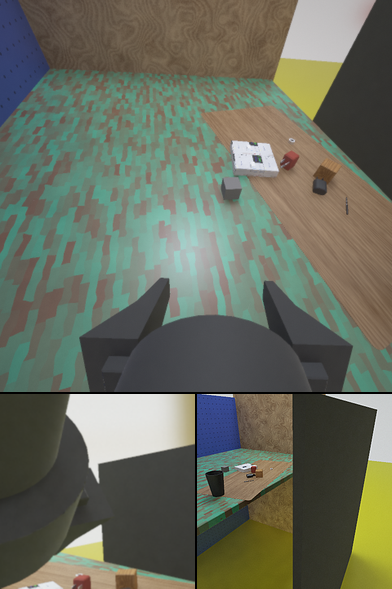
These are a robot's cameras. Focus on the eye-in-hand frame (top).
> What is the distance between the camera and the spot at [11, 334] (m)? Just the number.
0.244
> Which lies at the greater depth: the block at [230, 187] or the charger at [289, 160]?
charger
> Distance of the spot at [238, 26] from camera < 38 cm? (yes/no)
No.
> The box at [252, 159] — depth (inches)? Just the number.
16.9
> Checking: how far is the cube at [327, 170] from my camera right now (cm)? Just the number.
40.1
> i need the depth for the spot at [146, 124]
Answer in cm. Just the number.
53.9
